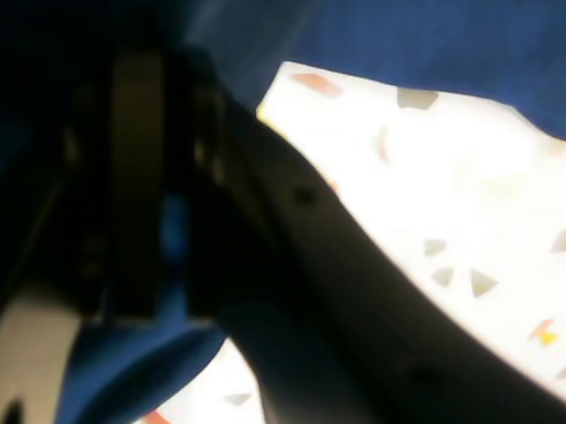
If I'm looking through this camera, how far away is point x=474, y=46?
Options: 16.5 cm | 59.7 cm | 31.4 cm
16.5 cm
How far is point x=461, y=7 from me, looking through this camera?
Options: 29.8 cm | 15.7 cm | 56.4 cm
15.7 cm
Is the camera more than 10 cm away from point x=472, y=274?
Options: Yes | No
Yes
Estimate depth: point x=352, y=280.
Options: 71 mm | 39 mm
71 mm
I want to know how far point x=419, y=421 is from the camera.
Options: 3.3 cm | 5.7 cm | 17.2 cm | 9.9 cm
5.7 cm
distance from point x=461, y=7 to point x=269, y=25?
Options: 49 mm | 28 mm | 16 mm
49 mm
